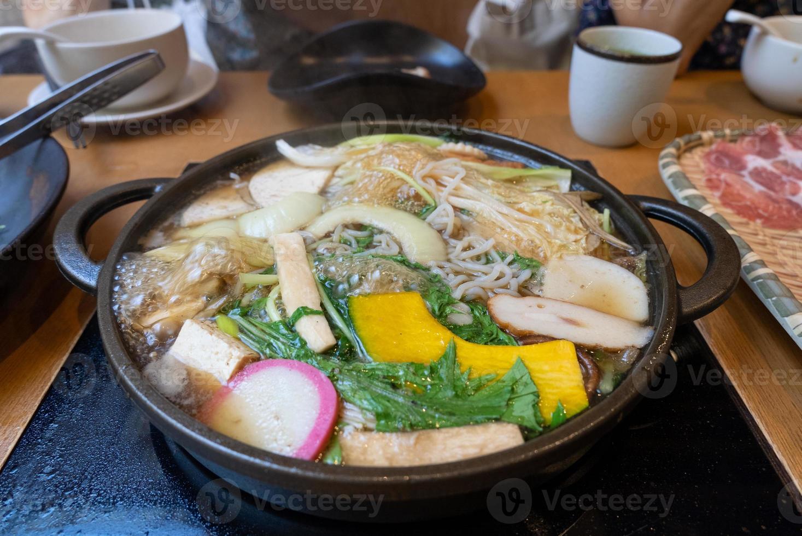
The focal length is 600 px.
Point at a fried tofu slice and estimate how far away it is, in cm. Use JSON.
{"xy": [427, 444], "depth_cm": 22.2}
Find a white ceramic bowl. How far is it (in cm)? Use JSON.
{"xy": [115, 46], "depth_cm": 45.3}
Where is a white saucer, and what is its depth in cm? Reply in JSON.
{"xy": [168, 104], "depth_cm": 51.0}
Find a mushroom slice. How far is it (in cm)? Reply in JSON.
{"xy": [566, 322], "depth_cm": 27.2}
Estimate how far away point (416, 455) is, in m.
0.218
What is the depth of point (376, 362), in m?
0.252
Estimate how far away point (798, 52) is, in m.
0.482
